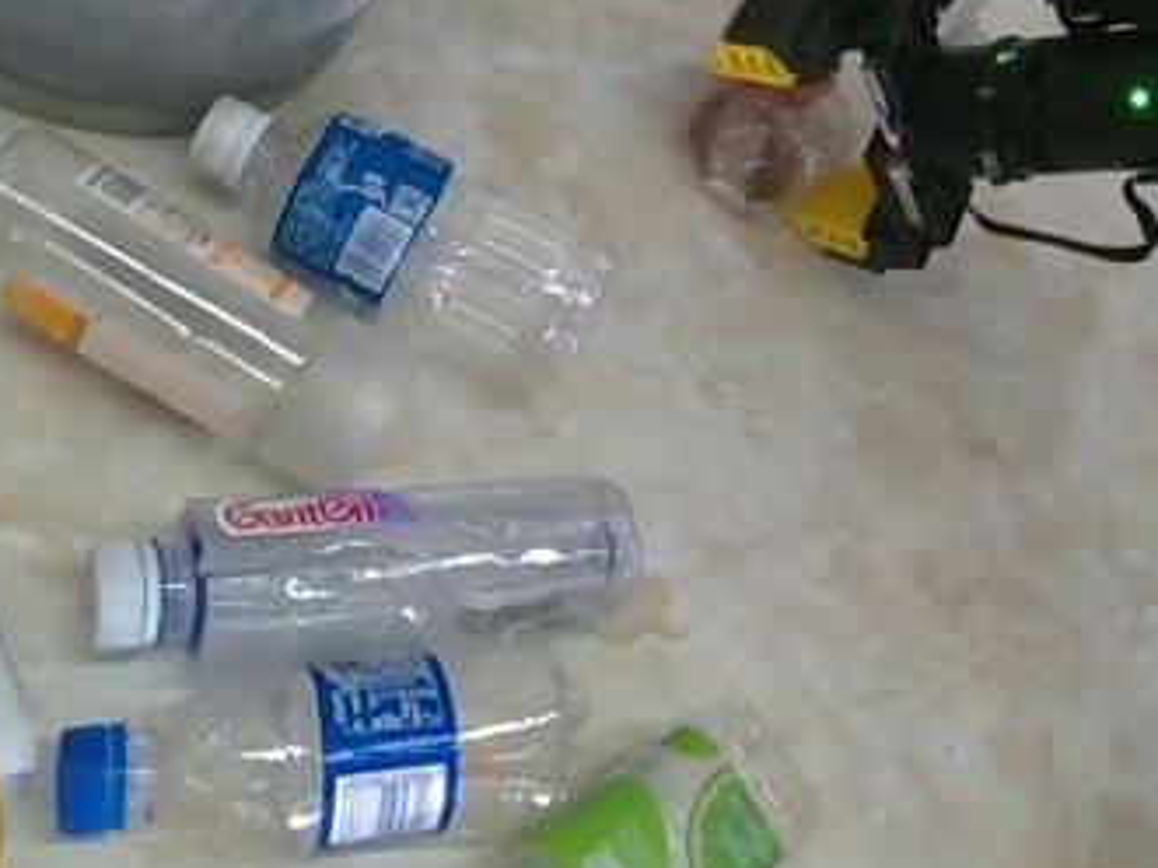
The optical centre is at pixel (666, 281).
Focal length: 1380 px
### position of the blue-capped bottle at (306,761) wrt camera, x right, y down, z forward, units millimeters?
(-105, 140, 399)

